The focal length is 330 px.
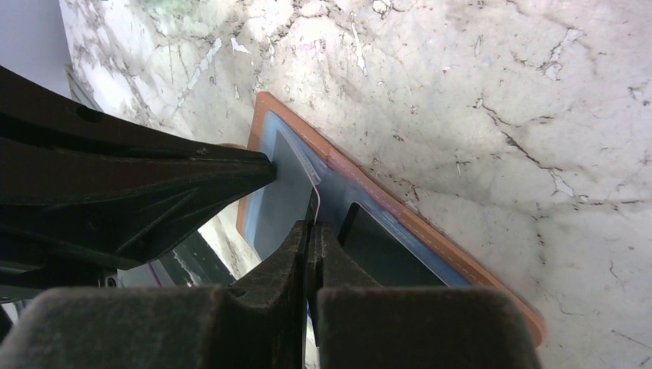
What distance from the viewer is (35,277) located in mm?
129

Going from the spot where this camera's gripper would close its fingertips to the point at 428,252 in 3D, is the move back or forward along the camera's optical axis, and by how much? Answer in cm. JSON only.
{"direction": "back", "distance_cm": 2.7}

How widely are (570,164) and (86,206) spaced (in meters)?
0.168

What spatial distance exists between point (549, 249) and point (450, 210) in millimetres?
31

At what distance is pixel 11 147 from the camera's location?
0.328 feet

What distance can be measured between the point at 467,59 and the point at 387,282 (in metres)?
0.089

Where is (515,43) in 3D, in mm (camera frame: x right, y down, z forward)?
(50, -39, 89)

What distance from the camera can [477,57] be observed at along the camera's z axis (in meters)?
0.096

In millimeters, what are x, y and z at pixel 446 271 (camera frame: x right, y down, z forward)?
(42, 30, 119)

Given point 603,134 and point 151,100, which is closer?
point 603,134

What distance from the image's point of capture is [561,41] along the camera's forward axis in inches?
3.21

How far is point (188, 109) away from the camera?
25.0 centimetres

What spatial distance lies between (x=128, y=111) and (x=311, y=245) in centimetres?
34.2

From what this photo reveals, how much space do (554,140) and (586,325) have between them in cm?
5.4

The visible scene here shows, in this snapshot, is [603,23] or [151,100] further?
[151,100]

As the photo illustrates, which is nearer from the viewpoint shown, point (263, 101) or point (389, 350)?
point (389, 350)

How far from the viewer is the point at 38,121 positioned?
11.0 centimetres

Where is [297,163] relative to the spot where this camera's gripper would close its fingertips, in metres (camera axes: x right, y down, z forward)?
(-0.009, -0.030, 0.015)

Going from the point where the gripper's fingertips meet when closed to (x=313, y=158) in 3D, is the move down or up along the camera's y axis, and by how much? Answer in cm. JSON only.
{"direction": "up", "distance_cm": 3.1}

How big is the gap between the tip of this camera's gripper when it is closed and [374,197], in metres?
0.032

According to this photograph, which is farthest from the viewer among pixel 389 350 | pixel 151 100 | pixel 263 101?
pixel 151 100

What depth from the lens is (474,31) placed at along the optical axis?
0.095m

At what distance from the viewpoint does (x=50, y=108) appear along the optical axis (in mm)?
115

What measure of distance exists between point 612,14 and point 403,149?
0.066 m

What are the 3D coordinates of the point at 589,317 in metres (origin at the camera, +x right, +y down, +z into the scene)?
(0.073, 0.037, 0.093)

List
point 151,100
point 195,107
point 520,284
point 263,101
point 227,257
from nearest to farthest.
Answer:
1. point 520,284
2. point 263,101
3. point 195,107
4. point 227,257
5. point 151,100

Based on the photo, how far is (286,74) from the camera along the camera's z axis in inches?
6.27
